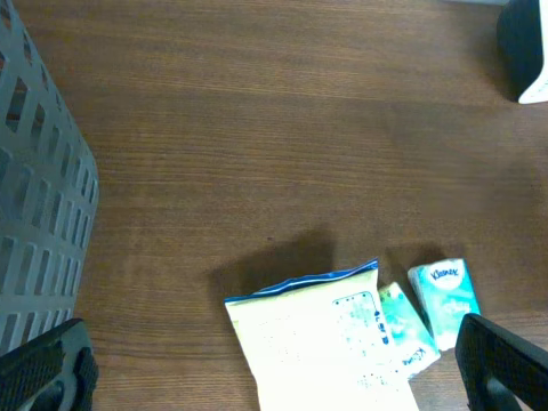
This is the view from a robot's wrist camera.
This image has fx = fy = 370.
Getting the TCP in line with the grey slotted basket near (5, 170) takes 0.138 meters left and 0.007 meters up.
The depth at the grey slotted basket near (5, 170) is 0.187 meters.
